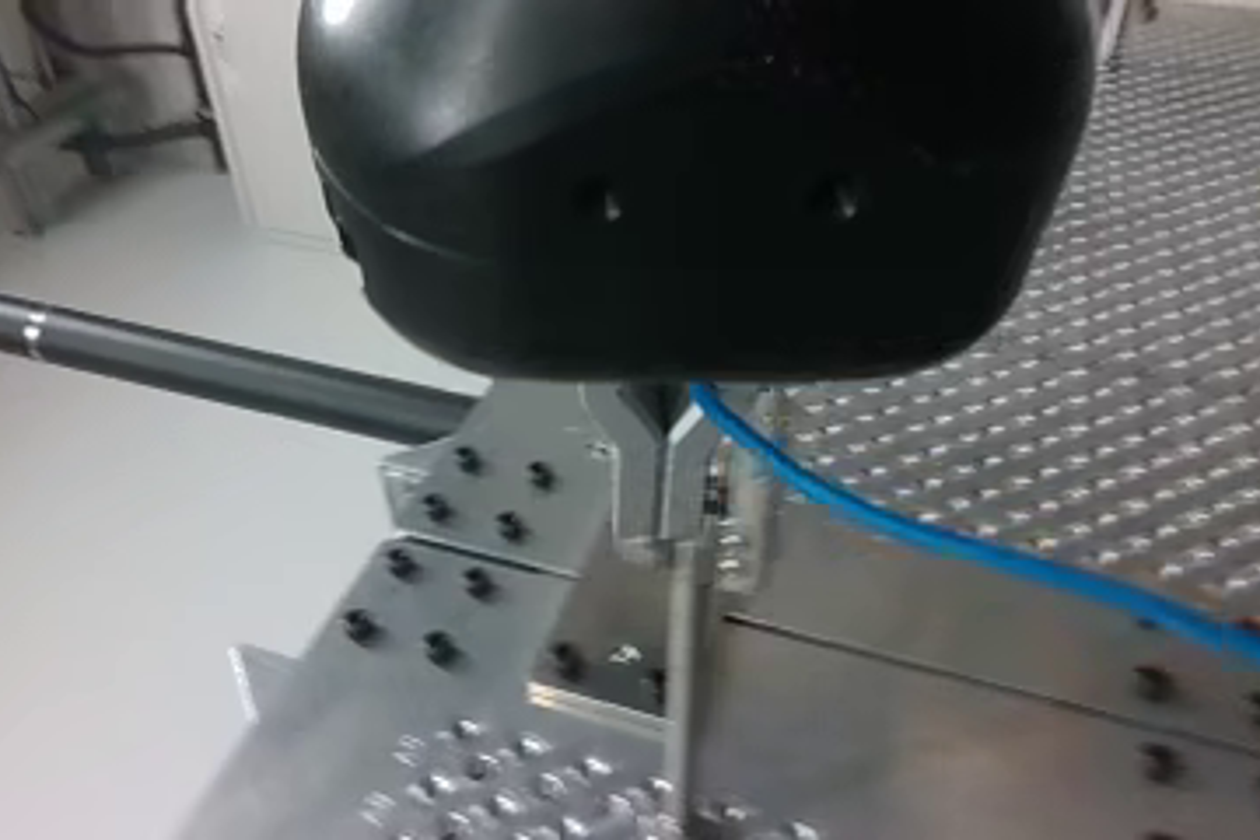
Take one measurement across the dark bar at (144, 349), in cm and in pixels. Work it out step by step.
Actual size ≈ 2.8 cm
Opposite edges: (137, 384), (149, 330)
Size in pixels = sqrt((149 - 137)^2 + (384 - 330)^2) = 55 px
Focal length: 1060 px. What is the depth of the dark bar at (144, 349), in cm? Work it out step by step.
Distance = focal length * actual size / size in pixels = 1060 * 2.8 / 55 = 54.0 cm
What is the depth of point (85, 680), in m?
1.20
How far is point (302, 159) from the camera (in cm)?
178.8
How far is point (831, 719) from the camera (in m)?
0.32
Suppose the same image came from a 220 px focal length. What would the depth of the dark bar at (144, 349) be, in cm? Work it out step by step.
Distance = focal length * actual size / size in pixels = 220 * 2.8 / 55 = 11.2 cm
